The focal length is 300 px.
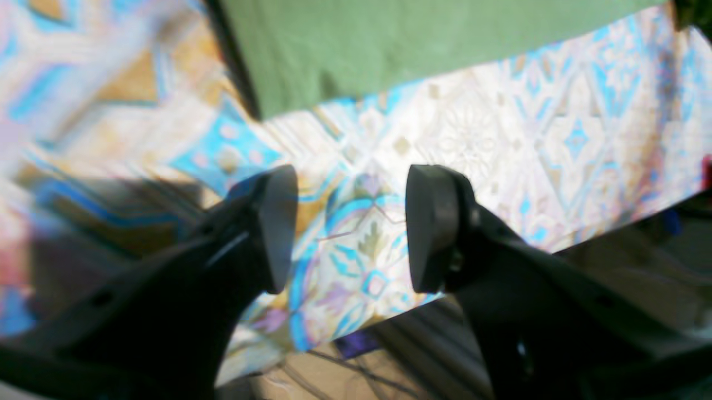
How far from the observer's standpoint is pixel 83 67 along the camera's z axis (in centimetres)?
8.4

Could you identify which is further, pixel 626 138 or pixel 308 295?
pixel 626 138

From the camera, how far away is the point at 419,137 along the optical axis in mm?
151

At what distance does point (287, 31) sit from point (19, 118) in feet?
0.266

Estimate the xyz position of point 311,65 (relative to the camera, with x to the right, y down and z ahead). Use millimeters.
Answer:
(-19, -53, 116)

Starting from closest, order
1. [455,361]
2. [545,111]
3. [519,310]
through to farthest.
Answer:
[519,310] < [545,111] < [455,361]

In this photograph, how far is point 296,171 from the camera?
121 mm

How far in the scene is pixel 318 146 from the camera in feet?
0.410

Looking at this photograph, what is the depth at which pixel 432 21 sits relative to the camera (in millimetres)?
141

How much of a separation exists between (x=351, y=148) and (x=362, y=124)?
12 mm

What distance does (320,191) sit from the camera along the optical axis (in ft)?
0.421

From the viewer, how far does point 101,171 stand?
0.090 metres

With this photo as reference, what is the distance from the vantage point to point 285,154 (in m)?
0.118

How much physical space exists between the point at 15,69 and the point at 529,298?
0.141 m

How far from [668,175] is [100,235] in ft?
1.788

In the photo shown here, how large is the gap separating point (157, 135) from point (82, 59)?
1.04 inches

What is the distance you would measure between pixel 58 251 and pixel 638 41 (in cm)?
41.1

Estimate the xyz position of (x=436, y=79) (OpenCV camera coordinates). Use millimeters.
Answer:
(37, -62, 150)

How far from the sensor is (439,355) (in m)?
0.270

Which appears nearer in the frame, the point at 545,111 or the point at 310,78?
the point at 310,78

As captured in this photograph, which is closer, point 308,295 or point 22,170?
point 22,170

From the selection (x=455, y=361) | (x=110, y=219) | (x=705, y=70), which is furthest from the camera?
(x=705, y=70)

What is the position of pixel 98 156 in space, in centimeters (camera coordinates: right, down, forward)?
(-7.8, -1.4, 8.9)
